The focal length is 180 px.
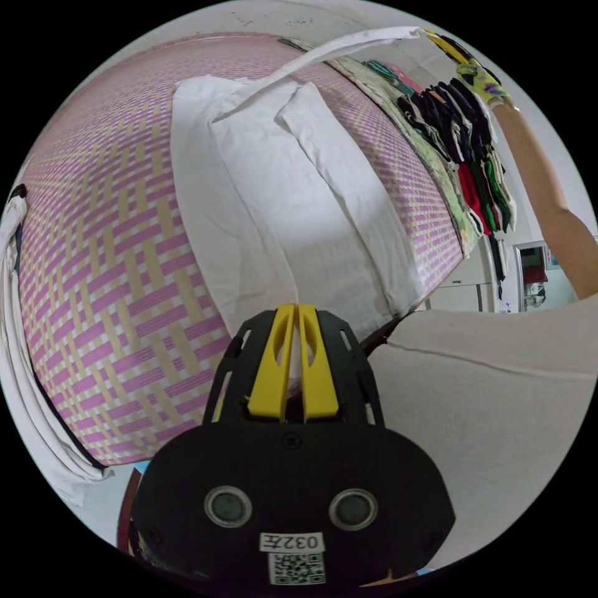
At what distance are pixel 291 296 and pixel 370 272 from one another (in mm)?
128

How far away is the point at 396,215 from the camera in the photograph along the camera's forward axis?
27.1 centimetres

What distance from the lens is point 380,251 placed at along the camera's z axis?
0.815 ft

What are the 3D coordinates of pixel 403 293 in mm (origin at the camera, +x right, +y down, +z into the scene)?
(175, -21, 266)

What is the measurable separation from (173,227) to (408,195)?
0.465 m

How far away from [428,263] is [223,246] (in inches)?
15.96

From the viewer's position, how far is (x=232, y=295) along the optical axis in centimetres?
17.4

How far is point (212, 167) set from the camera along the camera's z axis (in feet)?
0.522

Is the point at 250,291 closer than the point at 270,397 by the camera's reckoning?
No

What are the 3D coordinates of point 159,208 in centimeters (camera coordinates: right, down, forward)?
(-15.7, -10.8, 14.0)

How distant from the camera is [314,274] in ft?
0.679

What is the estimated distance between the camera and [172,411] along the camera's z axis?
142 mm

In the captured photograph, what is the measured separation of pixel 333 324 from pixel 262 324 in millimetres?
42

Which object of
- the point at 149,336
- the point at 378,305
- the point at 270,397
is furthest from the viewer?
the point at 378,305

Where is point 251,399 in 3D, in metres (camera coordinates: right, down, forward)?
(-0.019, 0.038, 0.063)

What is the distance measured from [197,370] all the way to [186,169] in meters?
0.237

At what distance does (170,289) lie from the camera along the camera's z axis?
14.9 centimetres

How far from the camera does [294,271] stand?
0.197m

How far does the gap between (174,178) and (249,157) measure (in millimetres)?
100

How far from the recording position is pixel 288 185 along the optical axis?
0.197 meters

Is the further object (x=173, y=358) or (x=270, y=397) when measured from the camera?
(x=173, y=358)

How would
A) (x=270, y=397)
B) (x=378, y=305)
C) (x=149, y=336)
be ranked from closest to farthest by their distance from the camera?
(x=270, y=397)
(x=149, y=336)
(x=378, y=305)

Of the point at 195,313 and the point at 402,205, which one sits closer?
the point at 195,313
